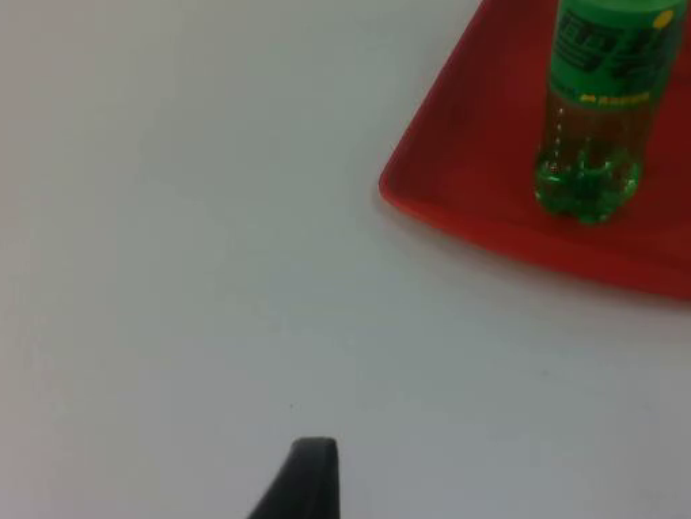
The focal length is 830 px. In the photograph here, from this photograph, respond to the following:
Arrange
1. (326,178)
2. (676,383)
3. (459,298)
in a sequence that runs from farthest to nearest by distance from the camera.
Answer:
(326,178) → (459,298) → (676,383)

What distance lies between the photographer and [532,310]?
47.8 cm

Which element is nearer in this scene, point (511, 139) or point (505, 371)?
point (505, 371)

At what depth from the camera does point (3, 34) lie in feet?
2.246

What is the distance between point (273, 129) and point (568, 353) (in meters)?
0.263

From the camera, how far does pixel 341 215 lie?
0.536m

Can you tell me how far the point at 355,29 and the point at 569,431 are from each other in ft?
1.234

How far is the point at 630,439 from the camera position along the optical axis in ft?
1.389

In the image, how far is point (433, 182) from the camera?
21.32 inches

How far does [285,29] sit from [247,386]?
0.331m

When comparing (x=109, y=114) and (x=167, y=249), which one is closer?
(x=167, y=249)

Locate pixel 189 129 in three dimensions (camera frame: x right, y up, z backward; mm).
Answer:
(-111, 92, -597)

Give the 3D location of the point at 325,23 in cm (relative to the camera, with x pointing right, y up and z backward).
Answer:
(-1.6, 18.9, -67.1)

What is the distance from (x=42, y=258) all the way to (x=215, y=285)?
11.3 cm

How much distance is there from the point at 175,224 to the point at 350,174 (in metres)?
0.120

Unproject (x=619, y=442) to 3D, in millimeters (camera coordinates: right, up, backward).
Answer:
(139, -93, -423)

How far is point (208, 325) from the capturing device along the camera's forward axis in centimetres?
48.6

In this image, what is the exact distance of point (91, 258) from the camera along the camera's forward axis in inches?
20.64

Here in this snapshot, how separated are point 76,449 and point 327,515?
0.379 metres

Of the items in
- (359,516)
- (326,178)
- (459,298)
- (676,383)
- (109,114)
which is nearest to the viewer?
(359,516)

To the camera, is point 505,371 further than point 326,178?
No

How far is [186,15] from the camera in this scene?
68.9 centimetres

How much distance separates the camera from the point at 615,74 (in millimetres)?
421
